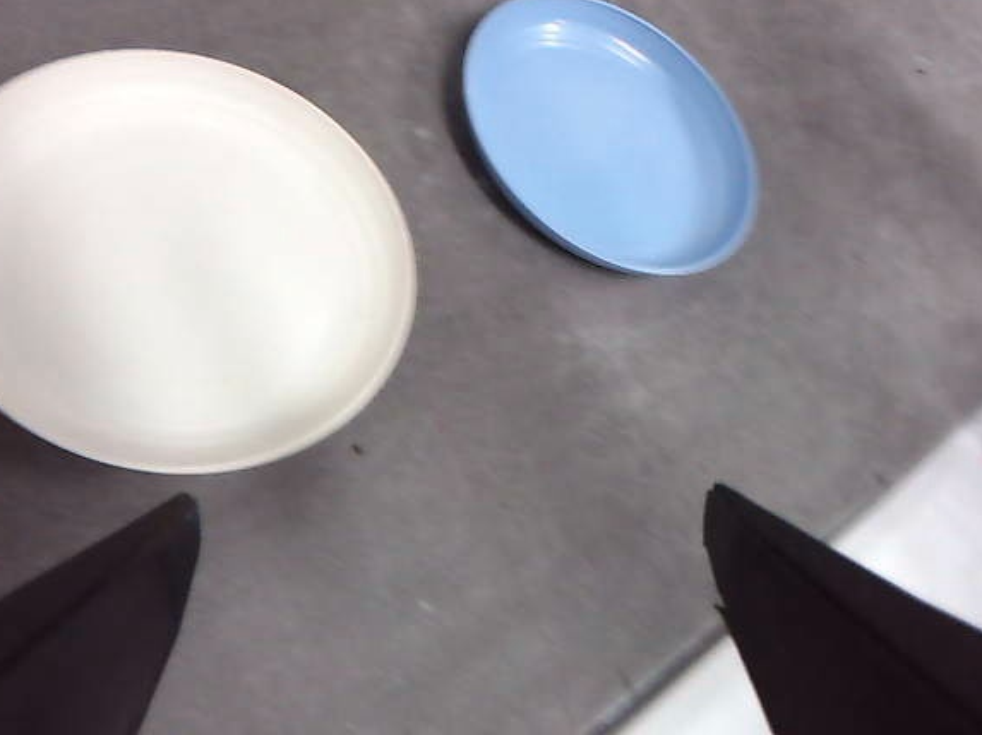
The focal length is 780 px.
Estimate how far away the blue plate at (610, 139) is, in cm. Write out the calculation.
Physical span ≈ 20.5 cm
Edges: (487, 14), (728, 256)
Apparent span = √((728 - 487)² + (256 - 14)²) = 342 px
Distance = focal length × physical span / apparent span = 780 × 20.5 / 342 = 46.8 cm
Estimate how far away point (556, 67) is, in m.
0.501
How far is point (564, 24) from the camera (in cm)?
51.3
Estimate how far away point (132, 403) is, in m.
0.319
